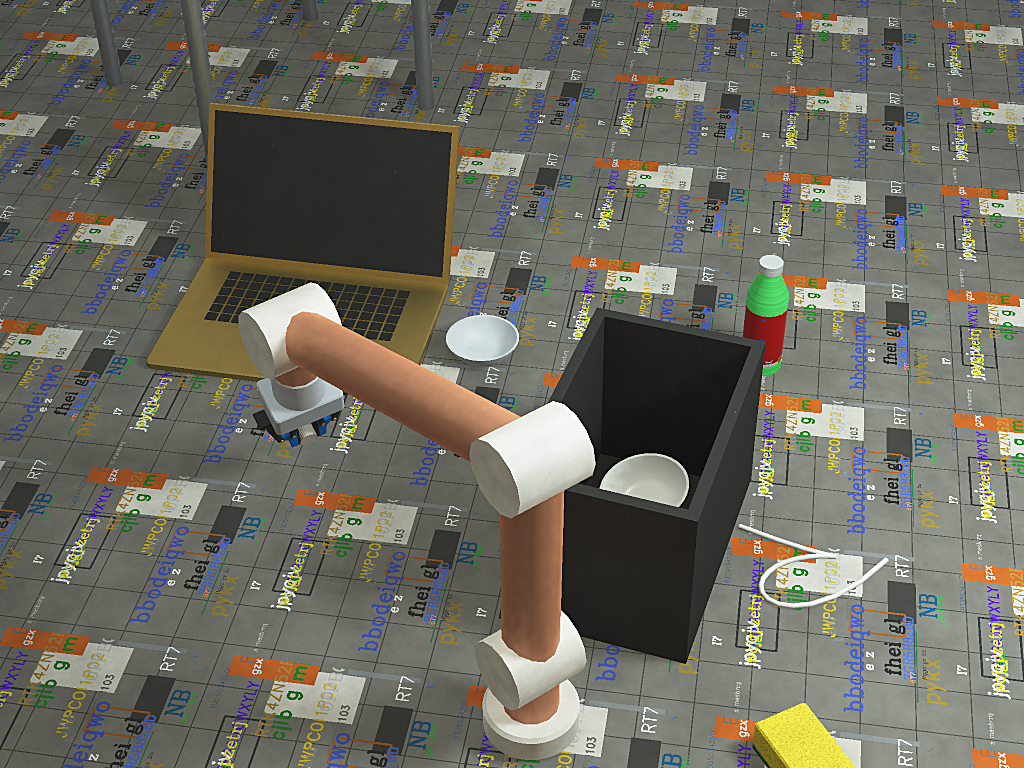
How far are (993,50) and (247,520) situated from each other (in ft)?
5.215

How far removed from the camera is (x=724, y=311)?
222.1 centimetres

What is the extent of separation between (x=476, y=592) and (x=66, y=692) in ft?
1.510

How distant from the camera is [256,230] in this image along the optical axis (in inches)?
90.19

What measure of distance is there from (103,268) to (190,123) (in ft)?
1.309

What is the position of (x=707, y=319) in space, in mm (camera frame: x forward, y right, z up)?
(2208, 268, 88)

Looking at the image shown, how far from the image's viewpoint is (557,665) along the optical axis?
1.597 metres

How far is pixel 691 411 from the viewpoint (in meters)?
1.908

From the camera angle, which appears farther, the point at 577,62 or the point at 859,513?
the point at 577,62

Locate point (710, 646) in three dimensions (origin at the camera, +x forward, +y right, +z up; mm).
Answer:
(1770, 218, -288)

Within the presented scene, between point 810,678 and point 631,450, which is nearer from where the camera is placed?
point 810,678

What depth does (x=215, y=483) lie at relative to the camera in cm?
197.8

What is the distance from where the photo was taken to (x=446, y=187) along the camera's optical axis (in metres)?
2.225

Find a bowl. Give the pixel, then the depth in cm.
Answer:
(482, 339), 217.5 cm

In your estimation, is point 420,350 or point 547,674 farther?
point 420,350

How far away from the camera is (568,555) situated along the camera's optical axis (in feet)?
5.598

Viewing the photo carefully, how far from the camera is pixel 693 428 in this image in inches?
75.72

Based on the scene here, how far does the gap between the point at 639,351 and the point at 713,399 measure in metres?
0.104
